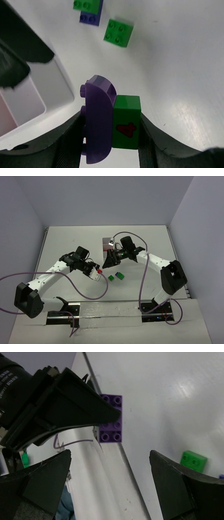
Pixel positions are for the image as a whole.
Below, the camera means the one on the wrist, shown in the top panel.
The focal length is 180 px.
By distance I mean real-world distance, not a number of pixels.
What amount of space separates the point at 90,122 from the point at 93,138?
0.013m

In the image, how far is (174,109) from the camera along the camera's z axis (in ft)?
0.825

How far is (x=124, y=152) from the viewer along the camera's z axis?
11.84 inches

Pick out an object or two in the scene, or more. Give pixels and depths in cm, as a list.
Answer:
- white tray (59, 86): 31.1 cm
- dark blue brick (92, 18): 27.4 cm
- small green square (118, 31): 25.1 cm
- red-marked green brick (126, 124): 12.3 cm
- purple brick (98, 120): 12.3 cm

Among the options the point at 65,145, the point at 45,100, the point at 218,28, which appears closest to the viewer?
the point at 65,145

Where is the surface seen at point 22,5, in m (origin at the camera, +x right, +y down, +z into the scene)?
(-0.168, -0.147, 0.345)

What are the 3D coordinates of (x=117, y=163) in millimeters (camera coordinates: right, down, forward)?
(10, 144, 311)

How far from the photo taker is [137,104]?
12.9 cm

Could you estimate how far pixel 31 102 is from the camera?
0.306 metres

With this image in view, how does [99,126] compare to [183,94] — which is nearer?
[99,126]

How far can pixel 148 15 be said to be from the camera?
0.813 feet

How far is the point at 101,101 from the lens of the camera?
4.72 inches

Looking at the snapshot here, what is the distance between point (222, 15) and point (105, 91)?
0.608ft

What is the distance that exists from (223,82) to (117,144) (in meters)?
0.172

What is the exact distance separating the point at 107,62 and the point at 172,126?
140 mm

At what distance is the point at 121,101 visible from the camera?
0.132 metres

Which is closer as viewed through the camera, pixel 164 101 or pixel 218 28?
pixel 218 28

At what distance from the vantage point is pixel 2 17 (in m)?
0.154
